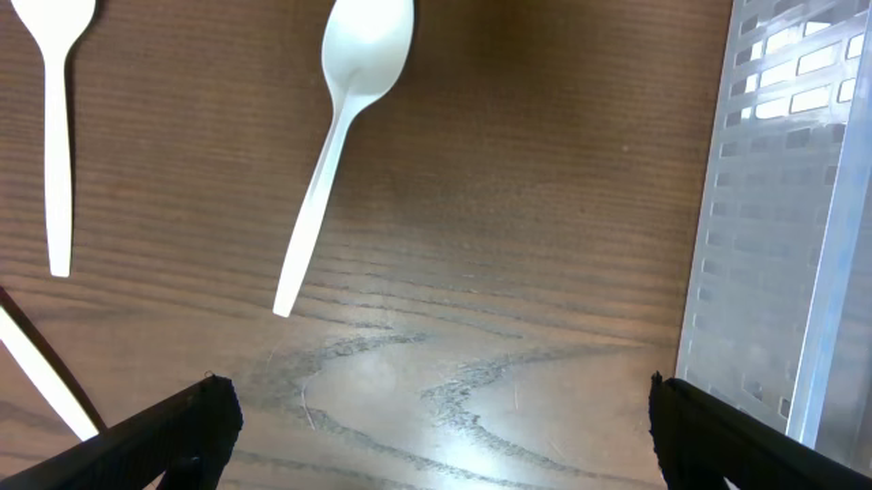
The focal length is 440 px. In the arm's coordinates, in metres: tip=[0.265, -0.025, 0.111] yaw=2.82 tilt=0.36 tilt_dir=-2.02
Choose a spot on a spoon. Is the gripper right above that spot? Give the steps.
Spoon: pixel (368, 34)
Where the gripper would land: (426, 288)
Gap right in the image: about -0.027 m
Gap up in the image: about 0.118 m
Image right, in the arm's axes = (cos(yaw), sin(yaw)) = (cos(2.82), sin(2.82)) = (-0.949, 0.316)
Image up, in the arm's axes = (-sin(yaw), cos(yaw)) = (-0.316, -0.949)
Move = gap right * image right + gap up * image up = -0.027 * (-0.949, 0.316) + 0.118 * (-0.316, -0.949) = (-0.012, -0.121) m
Goal = tip + move = (0.265, -0.025) + (-0.012, -0.121) = (0.253, -0.146) m
Length of the move = sqrt((-0.012)^2 + (-0.121)^2) = 0.122 m
Lined up (within 0.02 m)? 0.122 >= 0.02, so no
